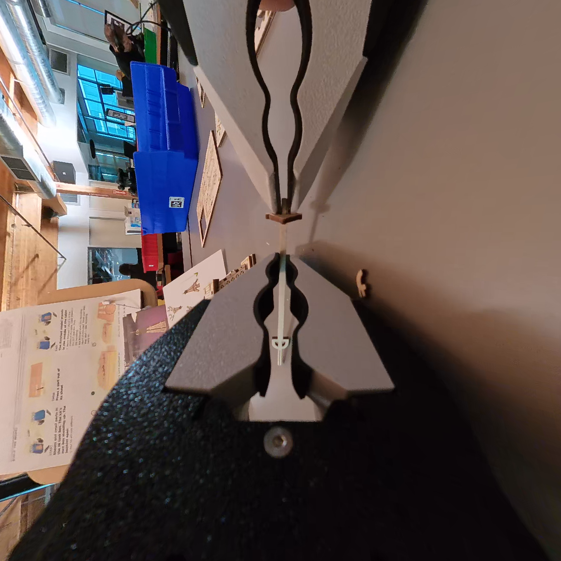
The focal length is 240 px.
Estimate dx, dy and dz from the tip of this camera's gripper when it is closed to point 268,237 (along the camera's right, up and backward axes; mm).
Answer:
(-9, 20, -36)

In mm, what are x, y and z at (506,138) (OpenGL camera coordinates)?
(59, 37, -62)

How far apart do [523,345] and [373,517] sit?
0.056m

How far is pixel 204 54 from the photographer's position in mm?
80

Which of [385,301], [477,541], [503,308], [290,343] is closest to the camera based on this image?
[477,541]

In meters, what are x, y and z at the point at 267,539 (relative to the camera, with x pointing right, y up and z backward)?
(-0.002, -0.042, -0.038)

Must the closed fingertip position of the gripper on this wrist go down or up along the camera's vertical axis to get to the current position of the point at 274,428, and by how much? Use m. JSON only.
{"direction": "down", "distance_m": 0.047}

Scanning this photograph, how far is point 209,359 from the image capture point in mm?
72

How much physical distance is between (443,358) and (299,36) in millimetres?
188

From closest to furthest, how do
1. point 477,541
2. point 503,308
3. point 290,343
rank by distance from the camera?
point 477,541, point 503,308, point 290,343

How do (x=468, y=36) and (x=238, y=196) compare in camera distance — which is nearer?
(x=468, y=36)

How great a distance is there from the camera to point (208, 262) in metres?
0.315

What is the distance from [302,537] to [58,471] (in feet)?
1.971

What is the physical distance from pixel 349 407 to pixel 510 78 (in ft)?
0.307

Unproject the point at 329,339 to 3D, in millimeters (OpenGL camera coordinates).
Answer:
(16, -20, -79)

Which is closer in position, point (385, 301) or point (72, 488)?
point (72, 488)

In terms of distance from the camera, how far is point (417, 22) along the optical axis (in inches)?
3.15

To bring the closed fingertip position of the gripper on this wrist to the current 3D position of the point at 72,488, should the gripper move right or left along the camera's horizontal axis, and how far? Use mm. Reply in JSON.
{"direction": "left", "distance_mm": 41}

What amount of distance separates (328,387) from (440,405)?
2.8 centimetres

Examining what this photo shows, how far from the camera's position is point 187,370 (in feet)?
0.225

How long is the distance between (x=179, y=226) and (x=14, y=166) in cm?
577.2

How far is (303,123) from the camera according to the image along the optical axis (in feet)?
0.301

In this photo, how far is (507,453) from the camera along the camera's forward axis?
6.4cm

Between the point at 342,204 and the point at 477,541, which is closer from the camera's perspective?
the point at 477,541

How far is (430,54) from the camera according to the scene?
0.252 feet

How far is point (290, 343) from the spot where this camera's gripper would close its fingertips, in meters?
0.060

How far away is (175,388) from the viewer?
64 mm
